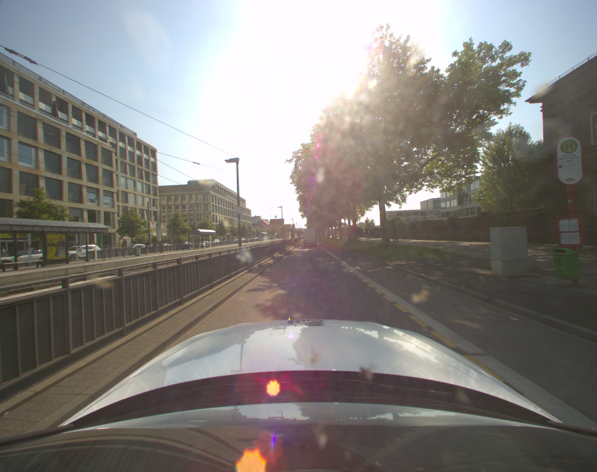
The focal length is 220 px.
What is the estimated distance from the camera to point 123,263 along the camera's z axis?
15977 millimetres

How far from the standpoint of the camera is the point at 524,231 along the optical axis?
6.65m

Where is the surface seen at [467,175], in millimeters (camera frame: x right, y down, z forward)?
(15595, -5496, 21174)

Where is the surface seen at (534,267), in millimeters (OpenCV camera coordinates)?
(8100, 1140, 7796)

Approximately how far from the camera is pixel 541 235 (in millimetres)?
14942

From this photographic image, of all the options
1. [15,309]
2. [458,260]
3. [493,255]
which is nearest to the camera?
[15,309]

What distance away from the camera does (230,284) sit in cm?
670

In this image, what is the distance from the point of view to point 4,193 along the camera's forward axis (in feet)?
86.2

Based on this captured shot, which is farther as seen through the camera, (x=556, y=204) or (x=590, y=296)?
(x=556, y=204)

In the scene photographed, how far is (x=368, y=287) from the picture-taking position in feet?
21.0

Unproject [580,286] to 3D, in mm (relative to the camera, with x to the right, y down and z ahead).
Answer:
(6439, 1185, 5185)

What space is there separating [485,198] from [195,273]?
39.3 meters

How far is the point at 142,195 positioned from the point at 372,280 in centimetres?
7401

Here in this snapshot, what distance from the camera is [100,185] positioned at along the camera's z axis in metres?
38.4

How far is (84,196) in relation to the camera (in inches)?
1404

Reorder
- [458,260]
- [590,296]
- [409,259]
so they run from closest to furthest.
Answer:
[590,296]
[458,260]
[409,259]

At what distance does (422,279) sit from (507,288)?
2.32 metres

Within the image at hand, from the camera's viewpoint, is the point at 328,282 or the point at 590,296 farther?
the point at 328,282

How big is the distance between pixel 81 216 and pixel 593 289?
51431mm

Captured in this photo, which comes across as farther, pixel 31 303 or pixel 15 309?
pixel 31 303

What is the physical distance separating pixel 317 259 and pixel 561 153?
1128 cm

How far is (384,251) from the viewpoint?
15368 millimetres

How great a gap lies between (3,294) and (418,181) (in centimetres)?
2772
